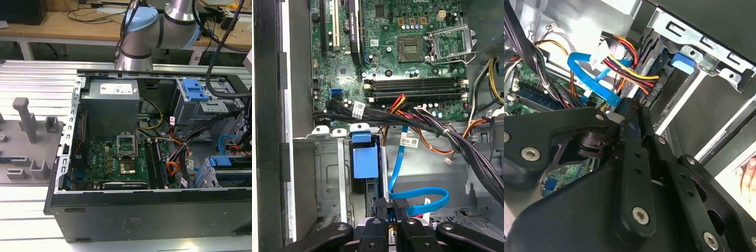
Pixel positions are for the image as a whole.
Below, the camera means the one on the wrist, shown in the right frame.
(1) The spot at x=613, y=174 is how far from the camera? Answer in a sentence.
Solution: The scene depth at the spot at x=613, y=174 is 0.083 metres.
(2) Okay, how far behind the spot at x=684, y=238 does the spot at x=582, y=172 sit? Answer in a sentence.
Solution: The distance from the camera to the spot at x=582, y=172 minus the distance to the spot at x=684, y=238 comes out to 0.303 metres.
(3) Determine whether the spot at x=517, y=161 is located at a distance greater than 0.031 metres from the camera. Answer yes or no.
Solution: Yes
(4) What is the depth value of the spot at x=628, y=42? Answer in a sentence.
Solution: From where the picture was taken, the spot at x=628, y=42 is about 0.194 metres away.
(5) Of the spot at x=530, y=10 and the spot at x=596, y=129, which sits deeper in the scene? Answer in a sentence.
Solution: Given the spot at x=530, y=10 and the spot at x=596, y=129, the farther one from the lens is the spot at x=530, y=10.
(6) How much distance lies between the spot at x=517, y=161 and the spot at x=613, y=174, point to point? Answer in a sentence.
Solution: The Euclidean distance from the spot at x=517, y=161 to the spot at x=613, y=174 measures 0.036 metres.
